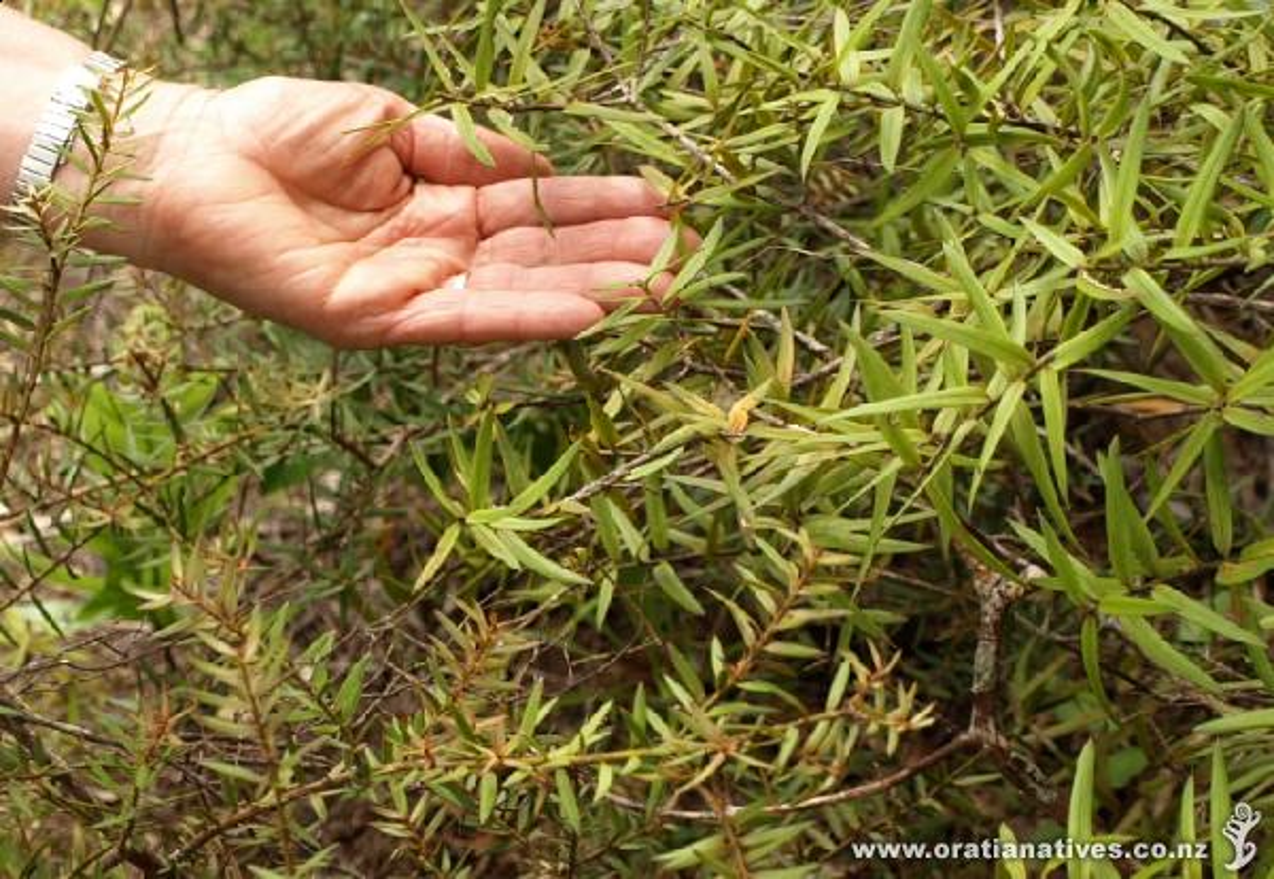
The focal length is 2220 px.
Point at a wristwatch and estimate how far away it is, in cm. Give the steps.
Location: (60, 124)
Edges: (15, 200), (102, 52)
Span in the image = sqrt((102 - 15)^2 + (200 - 52)^2) = 172 px
Physical span: about 6.6 cm
Distance = focal length * physical span / span in the image = 2220 * 6.6 / 172 = 85.2 cm
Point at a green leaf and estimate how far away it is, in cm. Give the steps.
Location: (965, 336)
Edges: (882, 313), (1033, 359)
Span in the image = sqrt((1033 - 882)^2 + (359 - 313)^2) = 158 px
Physical span: about 4.3 cm
Distance = focal length * physical span / span in the image = 2220 * 4.3 / 158 = 60.4 cm
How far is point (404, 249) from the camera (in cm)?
87.2
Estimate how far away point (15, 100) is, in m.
0.866
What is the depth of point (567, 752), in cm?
68.4
